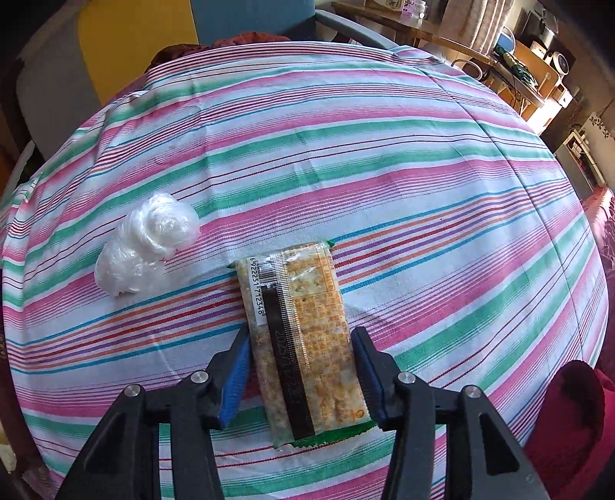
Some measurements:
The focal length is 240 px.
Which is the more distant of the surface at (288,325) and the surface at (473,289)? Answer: The surface at (473,289).
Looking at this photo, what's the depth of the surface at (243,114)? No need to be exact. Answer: 0.19 metres.
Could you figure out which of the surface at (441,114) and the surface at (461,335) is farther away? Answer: The surface at (441,114).
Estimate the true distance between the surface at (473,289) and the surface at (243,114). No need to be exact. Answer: 0.24 metres.
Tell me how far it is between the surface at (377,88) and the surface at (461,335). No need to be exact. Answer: 0.27 metres.
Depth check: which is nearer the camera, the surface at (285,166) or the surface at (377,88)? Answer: The surface at (285,166).
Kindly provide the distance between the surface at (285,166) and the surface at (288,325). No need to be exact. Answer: 0.12 metres.
